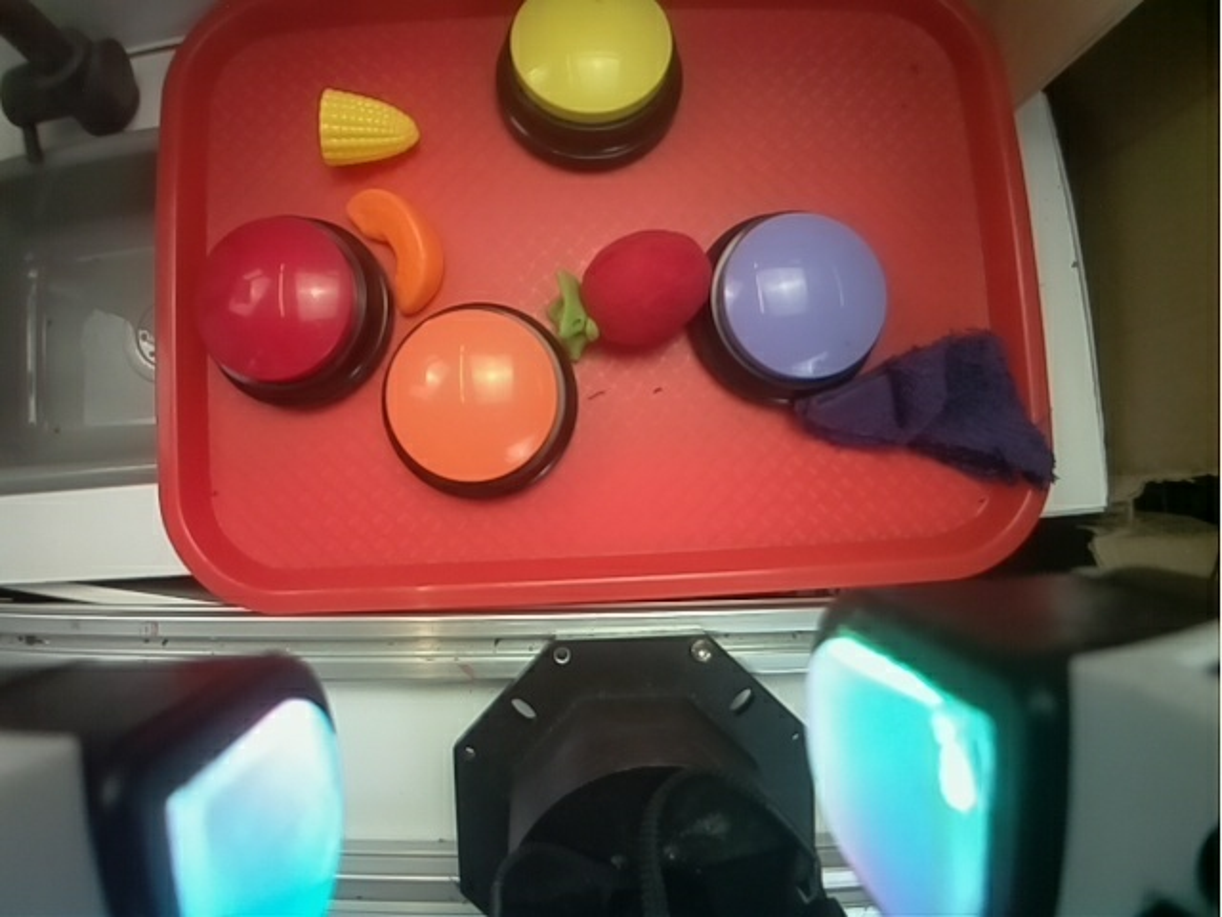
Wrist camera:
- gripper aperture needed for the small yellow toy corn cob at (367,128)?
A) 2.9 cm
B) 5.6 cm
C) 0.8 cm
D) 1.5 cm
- A) 2.9 cm
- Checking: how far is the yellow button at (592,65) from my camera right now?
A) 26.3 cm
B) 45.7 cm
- A) 26.3 cm
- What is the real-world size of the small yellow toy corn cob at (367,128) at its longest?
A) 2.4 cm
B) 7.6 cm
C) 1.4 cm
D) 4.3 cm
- D) 4.3 cm
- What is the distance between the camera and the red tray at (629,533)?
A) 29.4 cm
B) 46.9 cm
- A) 29.4 cm
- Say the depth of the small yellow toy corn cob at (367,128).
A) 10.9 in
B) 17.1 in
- A) 10.9 in
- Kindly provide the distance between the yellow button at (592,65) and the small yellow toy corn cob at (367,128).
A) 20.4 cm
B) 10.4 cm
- B) 10.4 cm
